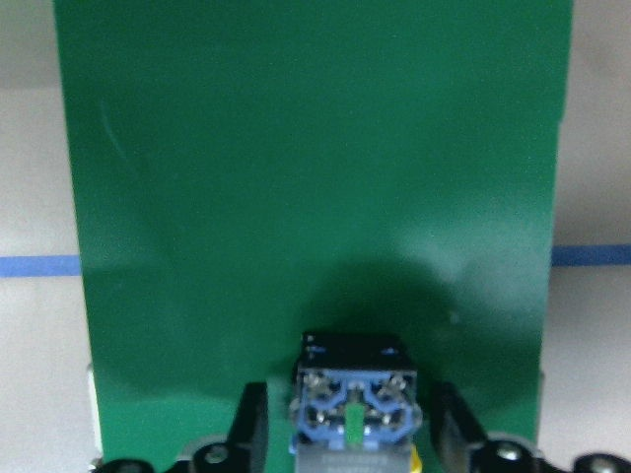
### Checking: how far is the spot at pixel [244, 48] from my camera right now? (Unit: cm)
approx. 13.2 centimetres

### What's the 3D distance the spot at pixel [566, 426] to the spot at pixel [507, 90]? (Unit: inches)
approx. 7.5 inches

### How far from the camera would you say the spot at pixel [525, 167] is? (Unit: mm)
approx. 139 millimetres

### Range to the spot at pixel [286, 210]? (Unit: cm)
approx. 14.1 centimetres

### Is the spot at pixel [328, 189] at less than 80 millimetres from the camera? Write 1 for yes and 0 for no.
0

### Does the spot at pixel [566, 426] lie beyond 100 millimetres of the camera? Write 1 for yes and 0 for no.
1

